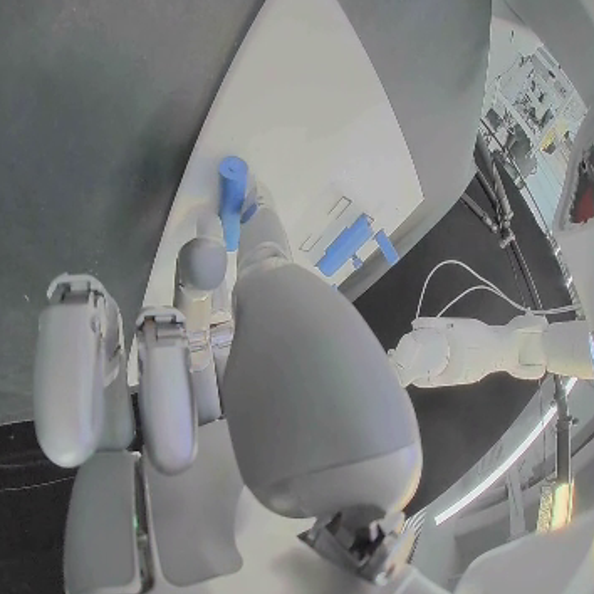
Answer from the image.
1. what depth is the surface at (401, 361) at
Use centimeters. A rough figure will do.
approx. 38cm
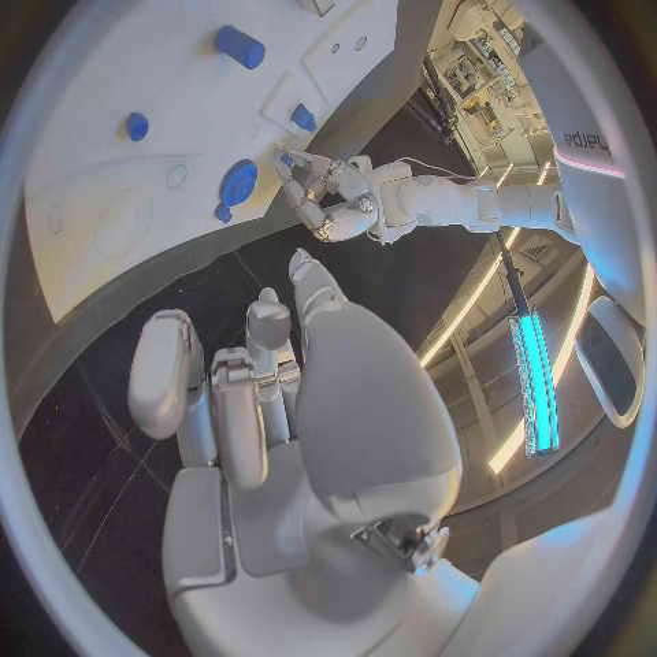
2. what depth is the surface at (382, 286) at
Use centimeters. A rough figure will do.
approx. 99cm
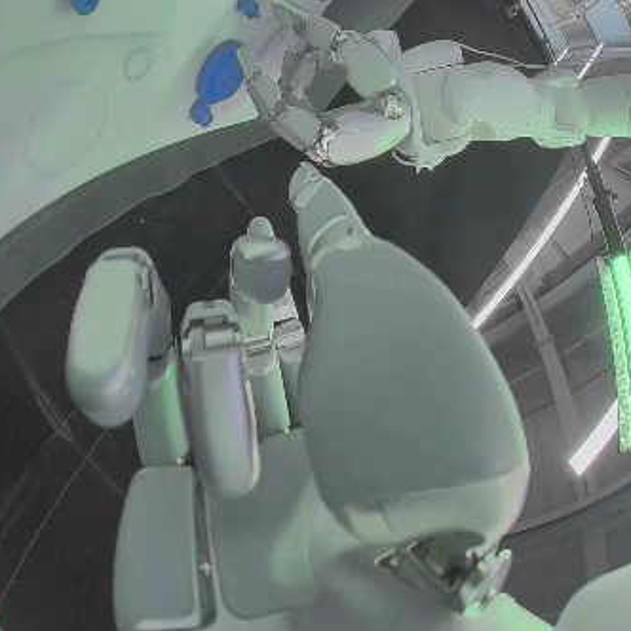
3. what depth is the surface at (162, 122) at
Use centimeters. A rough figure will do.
approx. 20cm
